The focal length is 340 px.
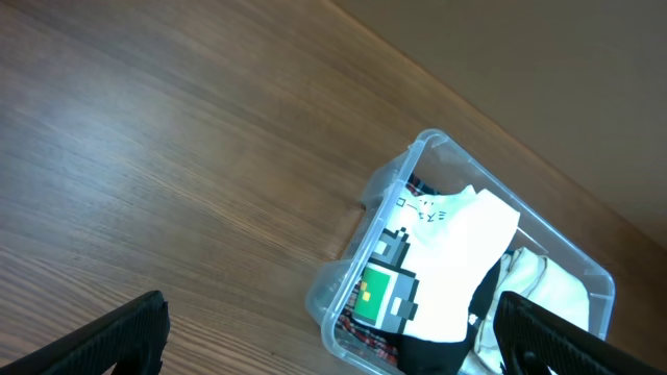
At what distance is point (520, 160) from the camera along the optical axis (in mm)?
633

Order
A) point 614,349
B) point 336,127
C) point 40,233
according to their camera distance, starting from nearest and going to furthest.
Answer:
1. point 614,349
2. point 40,233
3. point 336,127

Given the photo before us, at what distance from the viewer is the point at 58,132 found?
0.379 metres

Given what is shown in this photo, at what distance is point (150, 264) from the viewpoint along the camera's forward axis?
39.2cm

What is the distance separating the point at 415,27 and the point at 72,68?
46.3 cm

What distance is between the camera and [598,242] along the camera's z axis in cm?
67.6

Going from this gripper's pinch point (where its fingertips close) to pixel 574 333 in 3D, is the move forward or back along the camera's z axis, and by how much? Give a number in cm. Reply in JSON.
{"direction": "back", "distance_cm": 2.7}

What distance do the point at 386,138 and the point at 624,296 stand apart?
605 millimetres

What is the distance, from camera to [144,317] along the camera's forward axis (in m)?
0.083

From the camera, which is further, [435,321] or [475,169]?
[475,169]

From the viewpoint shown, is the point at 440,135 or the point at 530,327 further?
the point at 440,135

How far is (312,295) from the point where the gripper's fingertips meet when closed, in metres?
0.351

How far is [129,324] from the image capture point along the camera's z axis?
78 mm

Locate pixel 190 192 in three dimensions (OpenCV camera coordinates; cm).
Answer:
(-18.0, 0.4, 41.9)

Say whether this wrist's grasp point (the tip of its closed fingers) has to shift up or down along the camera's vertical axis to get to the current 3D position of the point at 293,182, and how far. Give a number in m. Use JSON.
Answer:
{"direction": "up", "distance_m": 0.042}

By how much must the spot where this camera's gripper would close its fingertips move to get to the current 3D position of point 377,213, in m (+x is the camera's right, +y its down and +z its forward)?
(0.047, -0.008, 0.267)

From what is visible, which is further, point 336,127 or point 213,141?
point 336,127

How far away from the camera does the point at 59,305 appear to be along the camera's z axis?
14.01 inches

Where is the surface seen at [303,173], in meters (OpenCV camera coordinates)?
(-0.044, -0.021, 0.476)

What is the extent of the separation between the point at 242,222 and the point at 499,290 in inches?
13.77

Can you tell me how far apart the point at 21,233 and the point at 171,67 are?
0.823 ft

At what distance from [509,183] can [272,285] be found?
1.491 ft

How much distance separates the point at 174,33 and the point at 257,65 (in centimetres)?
11.2

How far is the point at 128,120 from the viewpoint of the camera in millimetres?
407

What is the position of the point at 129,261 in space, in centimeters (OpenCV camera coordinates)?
(-23.5, 8.4, 38.4)

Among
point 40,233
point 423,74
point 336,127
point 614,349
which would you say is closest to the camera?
point 614,349

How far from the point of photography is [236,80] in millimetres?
462
